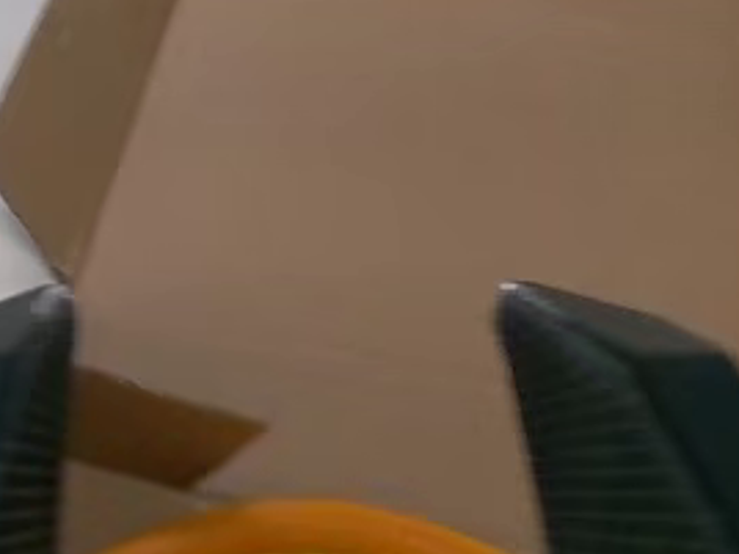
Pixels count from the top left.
(1) Check whether the distance from the camera to point column 227, row 423 is below 20 inches.
Solution: Yes
(2) Check whether the distance from the camera to point column 166, row 172 is below 30 inches.
Solution: Yes
(3) Check whether the distance from the camera to point column 403, row 28 is below 30 inches.
Solution: Yes
(4) Check whether the distance from the camera to point column 332, row 152 is below 9.1 inches.
Solution: No
(5) Check whether the distance from the camera to point column 42, row 84 is below 20 inches.
Solution: Yes
